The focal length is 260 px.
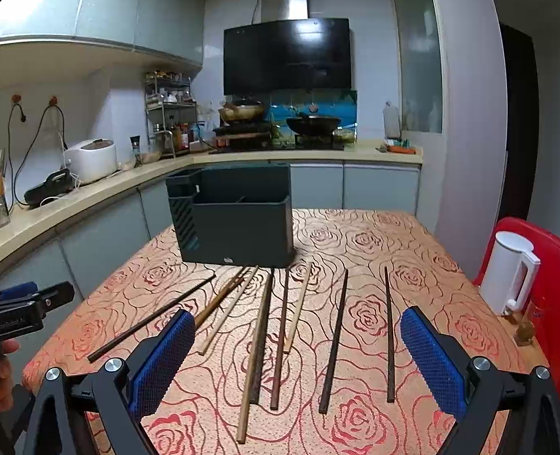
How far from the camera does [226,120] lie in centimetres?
141.4

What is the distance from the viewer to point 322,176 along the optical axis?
1.21 meters

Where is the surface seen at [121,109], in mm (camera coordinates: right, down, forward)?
(-922, -688, 1147)

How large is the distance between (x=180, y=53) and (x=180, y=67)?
13.1cm

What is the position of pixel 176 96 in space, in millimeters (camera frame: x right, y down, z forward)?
(-707, -886, 1458)

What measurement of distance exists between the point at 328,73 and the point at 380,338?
62.56 inches

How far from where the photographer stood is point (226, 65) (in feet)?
4.83

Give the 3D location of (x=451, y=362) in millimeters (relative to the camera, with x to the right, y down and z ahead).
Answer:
(57, 45, 62)

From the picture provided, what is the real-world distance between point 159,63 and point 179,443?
70.09 inches

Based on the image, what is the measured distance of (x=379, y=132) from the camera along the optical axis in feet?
5.12

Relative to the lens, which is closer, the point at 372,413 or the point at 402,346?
the point at 372,413

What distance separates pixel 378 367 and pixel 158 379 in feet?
0.75

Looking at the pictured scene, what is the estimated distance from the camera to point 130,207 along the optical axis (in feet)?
2.93

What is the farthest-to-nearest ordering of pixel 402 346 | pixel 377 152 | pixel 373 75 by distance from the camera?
pixel 373 75 > pixel 377 152 > pixel 402 346

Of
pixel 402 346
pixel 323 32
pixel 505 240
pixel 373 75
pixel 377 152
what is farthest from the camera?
pixel 373 75

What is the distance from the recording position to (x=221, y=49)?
1534 millimetres

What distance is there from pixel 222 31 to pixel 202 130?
824 millimetres

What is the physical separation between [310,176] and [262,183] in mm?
846

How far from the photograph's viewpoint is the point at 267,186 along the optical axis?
1.368 feet

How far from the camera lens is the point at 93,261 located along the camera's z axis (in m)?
0.70

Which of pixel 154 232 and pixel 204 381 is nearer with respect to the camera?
pixel 204 381

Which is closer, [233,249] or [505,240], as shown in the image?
[233,249]

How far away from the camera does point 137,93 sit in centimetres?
123.5
